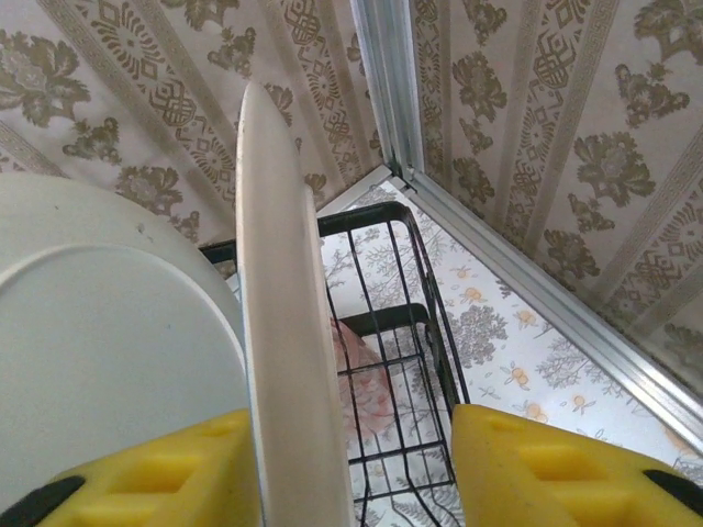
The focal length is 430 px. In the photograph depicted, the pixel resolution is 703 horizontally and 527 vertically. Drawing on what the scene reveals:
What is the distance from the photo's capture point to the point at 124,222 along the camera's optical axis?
19.1 centimetres

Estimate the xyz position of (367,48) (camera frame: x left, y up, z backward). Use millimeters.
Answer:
(-13, 227, -452)

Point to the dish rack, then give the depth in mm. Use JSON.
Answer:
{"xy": [368, 220], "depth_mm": 254}

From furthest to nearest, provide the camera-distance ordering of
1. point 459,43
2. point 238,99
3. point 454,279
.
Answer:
point 454,279
point 238,99
point 459,43

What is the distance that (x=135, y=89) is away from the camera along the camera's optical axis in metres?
0.347

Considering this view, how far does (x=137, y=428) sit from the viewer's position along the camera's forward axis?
15.4 centimetres

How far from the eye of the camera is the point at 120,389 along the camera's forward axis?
0.155 meters

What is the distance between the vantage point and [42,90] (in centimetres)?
31.0

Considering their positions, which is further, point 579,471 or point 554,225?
point 554,225

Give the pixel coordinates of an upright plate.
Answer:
(286, 275)

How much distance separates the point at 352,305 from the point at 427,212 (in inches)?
6.19

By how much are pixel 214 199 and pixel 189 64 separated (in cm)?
15.0

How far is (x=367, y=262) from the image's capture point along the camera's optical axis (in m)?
0.515

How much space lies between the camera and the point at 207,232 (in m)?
0.496

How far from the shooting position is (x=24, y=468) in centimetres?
11.9

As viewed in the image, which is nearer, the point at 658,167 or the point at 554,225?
the point at 658,167

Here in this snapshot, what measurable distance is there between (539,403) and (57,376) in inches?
15.53

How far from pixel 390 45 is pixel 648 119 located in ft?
0.860

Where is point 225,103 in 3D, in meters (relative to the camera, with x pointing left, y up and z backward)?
(0.122, 0.151, -0.404)
